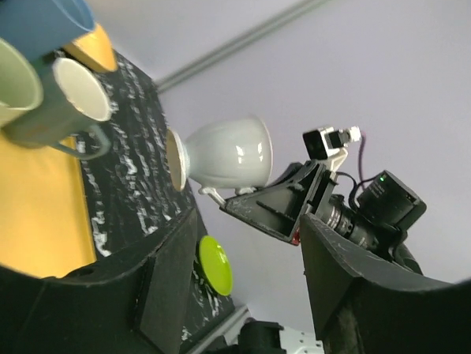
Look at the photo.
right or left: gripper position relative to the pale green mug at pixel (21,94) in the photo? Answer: Right
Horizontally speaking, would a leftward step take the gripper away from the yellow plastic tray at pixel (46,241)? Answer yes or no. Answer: No
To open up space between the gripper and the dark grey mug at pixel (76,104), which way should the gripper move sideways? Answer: Right
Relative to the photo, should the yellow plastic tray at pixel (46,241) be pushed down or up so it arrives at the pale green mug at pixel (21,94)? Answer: Up
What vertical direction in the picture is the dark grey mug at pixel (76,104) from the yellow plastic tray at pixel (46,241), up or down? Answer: Up
